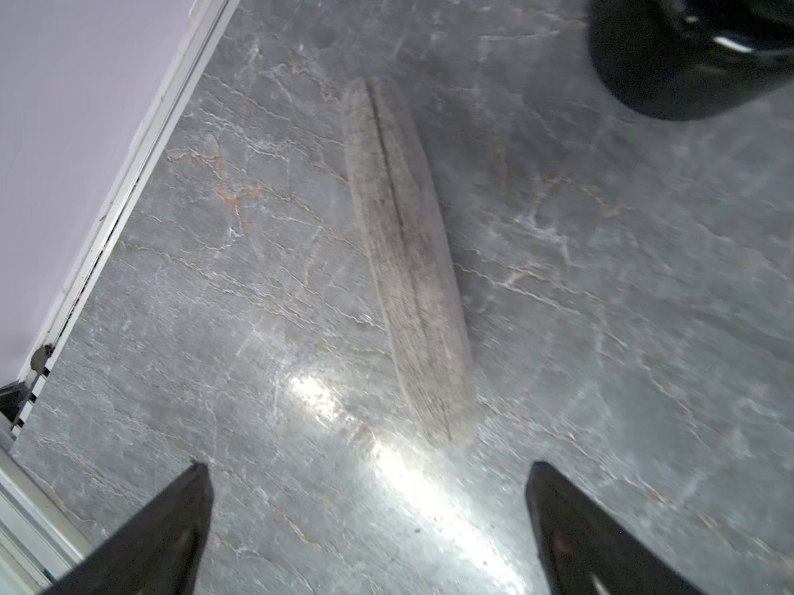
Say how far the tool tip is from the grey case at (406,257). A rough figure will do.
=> 8 cm
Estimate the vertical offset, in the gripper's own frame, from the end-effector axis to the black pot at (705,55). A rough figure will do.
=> up by 11 cm
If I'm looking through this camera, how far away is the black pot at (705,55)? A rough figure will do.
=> 12 cm
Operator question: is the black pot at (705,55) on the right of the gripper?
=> yes
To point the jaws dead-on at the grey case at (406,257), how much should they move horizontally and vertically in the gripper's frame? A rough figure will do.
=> right by 2 cm, up by 4 cm
